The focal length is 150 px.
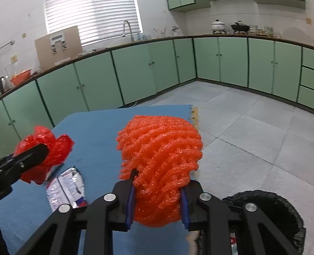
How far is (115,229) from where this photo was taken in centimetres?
6.4

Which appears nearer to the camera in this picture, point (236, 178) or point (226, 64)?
point (236, 178)

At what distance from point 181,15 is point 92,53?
83.41 inches

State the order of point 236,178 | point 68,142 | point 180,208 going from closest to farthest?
point 180,208 → point 68,142 → point 236,178

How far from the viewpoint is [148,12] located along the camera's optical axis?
205.9 cm

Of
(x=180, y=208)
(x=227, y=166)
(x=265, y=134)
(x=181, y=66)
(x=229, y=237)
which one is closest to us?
(x=229, y=237)

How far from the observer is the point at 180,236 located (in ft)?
0.53

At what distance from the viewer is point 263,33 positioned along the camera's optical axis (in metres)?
1.33

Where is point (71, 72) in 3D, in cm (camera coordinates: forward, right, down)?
(132.4, -88.1, -56.5)

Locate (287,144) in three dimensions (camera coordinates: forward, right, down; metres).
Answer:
(0.869, 1.014, 0.128)

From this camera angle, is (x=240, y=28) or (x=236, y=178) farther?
(x=240, y=28)

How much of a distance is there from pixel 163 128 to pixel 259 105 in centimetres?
175.4

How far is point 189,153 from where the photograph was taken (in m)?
0.10

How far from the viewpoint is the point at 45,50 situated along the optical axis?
1.21m

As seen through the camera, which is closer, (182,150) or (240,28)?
(182,150)

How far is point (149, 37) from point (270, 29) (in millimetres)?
1858

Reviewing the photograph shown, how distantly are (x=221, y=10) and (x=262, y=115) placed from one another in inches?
78.05

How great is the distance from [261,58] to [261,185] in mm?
1555

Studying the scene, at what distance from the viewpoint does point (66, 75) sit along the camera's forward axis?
1309mm

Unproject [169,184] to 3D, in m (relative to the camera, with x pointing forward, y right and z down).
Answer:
(0.089, 0.007, 0.035)

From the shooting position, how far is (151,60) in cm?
184.1

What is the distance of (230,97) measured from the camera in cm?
172.8

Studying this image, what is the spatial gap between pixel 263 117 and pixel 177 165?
153.5 centimetres
